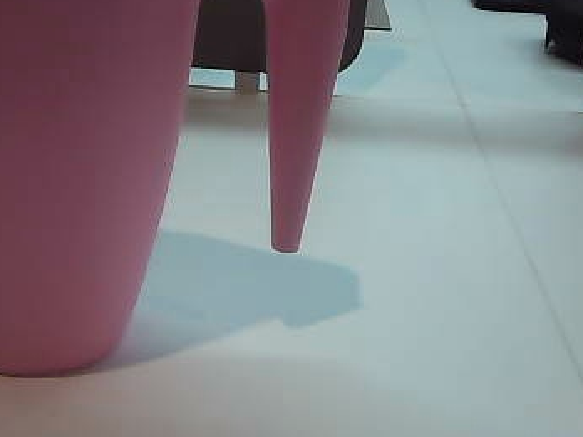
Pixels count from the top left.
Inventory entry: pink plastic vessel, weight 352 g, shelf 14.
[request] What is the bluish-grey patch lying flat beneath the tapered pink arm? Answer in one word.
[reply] Shadow
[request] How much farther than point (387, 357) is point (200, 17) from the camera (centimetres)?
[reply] 31.4
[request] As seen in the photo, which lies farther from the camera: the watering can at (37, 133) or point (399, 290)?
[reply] point (399, 290)
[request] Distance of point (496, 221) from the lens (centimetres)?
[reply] 51.7
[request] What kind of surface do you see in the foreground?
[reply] It is a smooth, flat, whitish surface.
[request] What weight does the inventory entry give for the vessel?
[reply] The entry gives its weight as 352 g.
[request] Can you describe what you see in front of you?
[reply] A smooth pink object fills the left side of the view, with a wide body that narrows toward its base and a tapered arm hanging down beside it. It stands on a pale surface and casts a bluish shadow to its right. Some dark objects are partly visible in the background.
